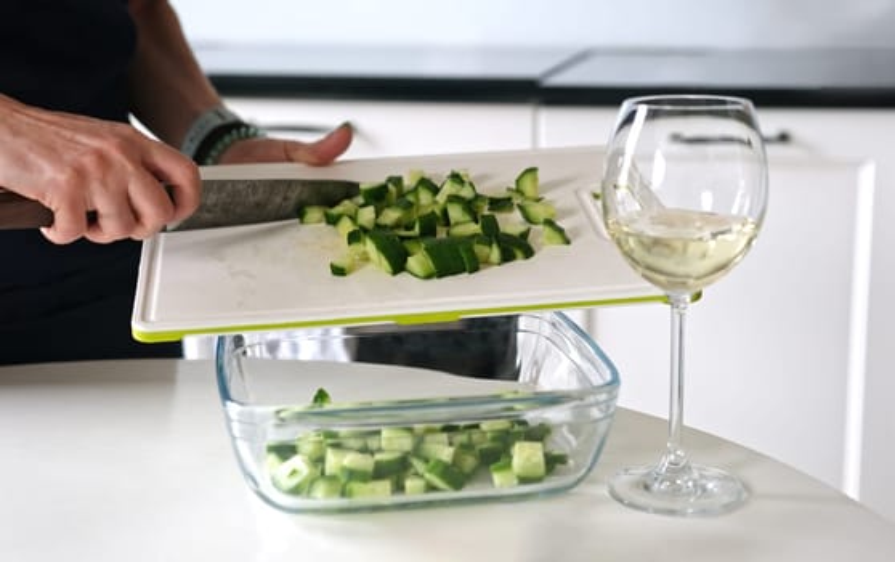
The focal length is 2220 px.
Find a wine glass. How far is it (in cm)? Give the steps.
Pixel: (684, 249)
Endpoints: (677, 513), (687, 95)
Apparent size = sqrt((687 - 677)**2 + (513 - 95)**2) = 418 px
True size ~ 20.6 cm
Distance from the camera = focal length * true size / apparent size = 2220 * 20.6 / 418 = 109.4 cm
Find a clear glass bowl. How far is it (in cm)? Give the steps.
Pixel: (416, 410)
Endpoints: (226, 419), (615, 403)
Apparent size = sqrt((615 - 226)**2 + (419 - 403)**2) = 389 px
True size ~ 19.6 cm
Distance from the camera = focal length * true size / apparent size = 2220 * 19.6 / 389 = 111.9 cm
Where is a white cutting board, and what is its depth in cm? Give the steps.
Pixel: (368, 293)
Endpoints: (137, 288), (603, 235)
Apparent size = sqrt((603 - 137)**2 + (288 - 235)**2) = 469 px
True size ~ 27.0 cm
Distance from the camera = focal length * true size / apparent size = 2220 * 27.0 / 469 = 127.8 cm
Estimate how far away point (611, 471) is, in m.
1.168
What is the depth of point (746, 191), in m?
1.098
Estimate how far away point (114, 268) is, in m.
1.589
